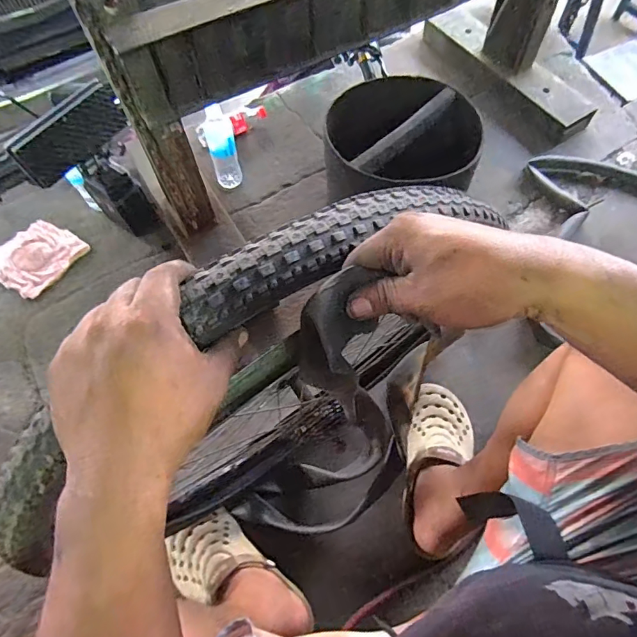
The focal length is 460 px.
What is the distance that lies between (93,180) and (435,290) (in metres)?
0.909

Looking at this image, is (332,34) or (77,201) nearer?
(332,34)

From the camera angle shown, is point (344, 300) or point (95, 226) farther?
point (95, 226)

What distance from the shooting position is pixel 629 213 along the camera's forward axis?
1103 mm

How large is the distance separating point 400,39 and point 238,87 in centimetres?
99.7

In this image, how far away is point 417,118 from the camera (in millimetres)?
882

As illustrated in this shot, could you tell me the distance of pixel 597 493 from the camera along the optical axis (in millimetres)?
456

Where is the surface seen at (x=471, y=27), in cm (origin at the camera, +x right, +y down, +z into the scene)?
(46.6, -88.3, 133.2)

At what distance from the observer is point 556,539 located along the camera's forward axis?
45.0 cm

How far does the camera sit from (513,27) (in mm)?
1149

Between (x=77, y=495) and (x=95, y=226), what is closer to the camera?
(x=77, y=495)

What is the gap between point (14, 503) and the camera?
375 millimetres

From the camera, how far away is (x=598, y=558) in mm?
440

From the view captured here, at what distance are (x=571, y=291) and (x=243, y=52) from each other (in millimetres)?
639

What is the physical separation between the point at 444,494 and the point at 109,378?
56.7 cm

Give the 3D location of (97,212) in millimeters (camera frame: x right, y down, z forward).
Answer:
(-528, -259, 1127)

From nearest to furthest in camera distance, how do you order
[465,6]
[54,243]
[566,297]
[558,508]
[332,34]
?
[566,297] < [558,508] < [332,34] < [54,243] < [465,6]

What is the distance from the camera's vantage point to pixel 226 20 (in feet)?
2.119

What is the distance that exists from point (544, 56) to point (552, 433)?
1336 millimetres

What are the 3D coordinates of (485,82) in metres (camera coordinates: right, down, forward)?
(0.478, -0.676, 1.263)

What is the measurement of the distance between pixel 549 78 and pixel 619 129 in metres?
0.243

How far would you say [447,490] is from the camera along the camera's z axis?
0.695 m

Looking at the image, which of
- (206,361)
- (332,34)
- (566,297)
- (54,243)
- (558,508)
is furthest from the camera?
(54,243)
